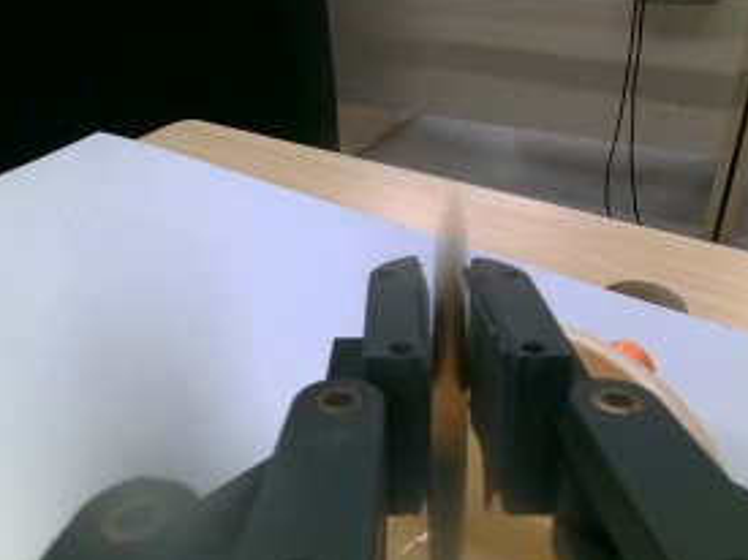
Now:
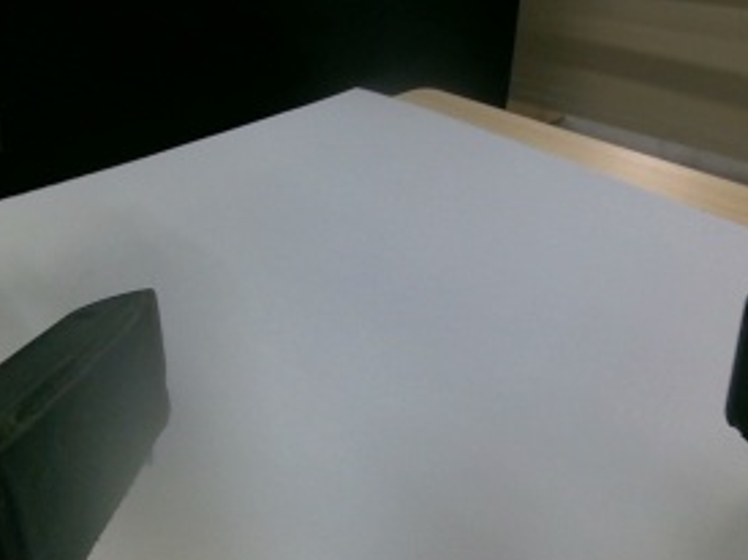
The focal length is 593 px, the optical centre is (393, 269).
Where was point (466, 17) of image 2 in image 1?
[270, 32]
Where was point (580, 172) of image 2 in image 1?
[295, 200]
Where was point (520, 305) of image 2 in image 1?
[170, 375]
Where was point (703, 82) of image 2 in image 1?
[521, 66]
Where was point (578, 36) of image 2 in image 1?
[401, 35]
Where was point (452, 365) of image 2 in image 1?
[64, 468]
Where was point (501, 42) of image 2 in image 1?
[316, 52]
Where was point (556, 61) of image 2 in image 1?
[386, 62]
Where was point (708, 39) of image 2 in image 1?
[517, 24]
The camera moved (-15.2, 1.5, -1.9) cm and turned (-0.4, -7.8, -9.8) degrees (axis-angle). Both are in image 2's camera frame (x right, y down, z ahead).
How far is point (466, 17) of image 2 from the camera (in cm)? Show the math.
Match in image 1: (270, 32)
Lens distortion: small
With the camera's turn undone = (270, 32) rotated by (0.4, 7.8, 9.8) degrees = (393, 20)
Disparity in x = 393 - 466 = -73 px
Pixels from centre = 393 - 393 = 0 px
Depth = (focal length · move right - pixels from centre · move ahead) / disparity = (593 · (-15.2) - 0 · (-1.9)) / (-73) = (-9013.6 - 0) / (-73) = -9013.6 / (-73) = 123.5 cm
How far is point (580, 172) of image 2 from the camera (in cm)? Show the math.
Match in image 1: (295, 200)
Lens distortion: small
With the camera's turn undone = (295, 200) rotated by (0.4, 7.8, 9.8) degrees = (389, 188)
Disparity in x = 389 - 580 = -191 px
Pixels from centre = 389 - 393 = -4 px
Depth = (focal length · move right - pixels from centre · move ahead) / disparity = (593 · (-15.2) - (-4) · (-1.9)) / (-191) = (-9013.6 - 7.6) / (-191) = -9021.2 / (-191) = 47.2 cm
